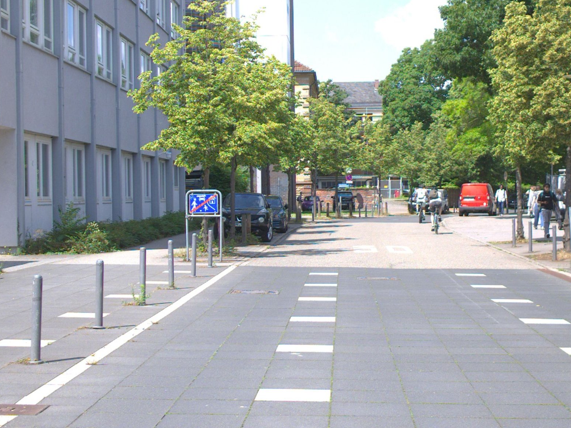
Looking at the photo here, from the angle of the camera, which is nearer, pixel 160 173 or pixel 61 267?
pixel 61 267

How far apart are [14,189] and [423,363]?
21.3 metres

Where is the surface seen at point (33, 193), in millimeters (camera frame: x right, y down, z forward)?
(-6314, -496, 31461)

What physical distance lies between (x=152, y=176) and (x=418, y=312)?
112 ft

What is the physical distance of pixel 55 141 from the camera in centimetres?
3498

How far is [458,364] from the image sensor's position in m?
11.7

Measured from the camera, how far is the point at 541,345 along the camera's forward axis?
13.2m

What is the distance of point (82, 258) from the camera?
29.4m

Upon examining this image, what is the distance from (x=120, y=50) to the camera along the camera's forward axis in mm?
44988

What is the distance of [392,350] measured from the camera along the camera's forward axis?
41.7 ft

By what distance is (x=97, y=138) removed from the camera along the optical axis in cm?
3979

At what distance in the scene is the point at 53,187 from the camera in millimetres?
34745

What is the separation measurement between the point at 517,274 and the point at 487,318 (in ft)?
29.8

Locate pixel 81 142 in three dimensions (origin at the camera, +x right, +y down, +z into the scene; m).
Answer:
(-6.22, -2.15, 38.31)

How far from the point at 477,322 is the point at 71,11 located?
23.2 meters

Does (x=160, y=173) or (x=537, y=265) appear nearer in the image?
(x=537, y=265)

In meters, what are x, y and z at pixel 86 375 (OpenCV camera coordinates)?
(-1.70, 1.37, 10.73)

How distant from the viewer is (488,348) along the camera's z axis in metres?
12.9

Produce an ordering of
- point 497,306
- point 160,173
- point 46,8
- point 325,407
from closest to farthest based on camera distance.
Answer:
point 325,407
point 497,306
point 46,8
point 160,173

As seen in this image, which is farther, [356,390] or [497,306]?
[497,306]

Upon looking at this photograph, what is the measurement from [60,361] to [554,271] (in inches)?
638

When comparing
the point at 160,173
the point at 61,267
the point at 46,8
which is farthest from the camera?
the point at 160,173

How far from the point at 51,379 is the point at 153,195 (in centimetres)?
3964
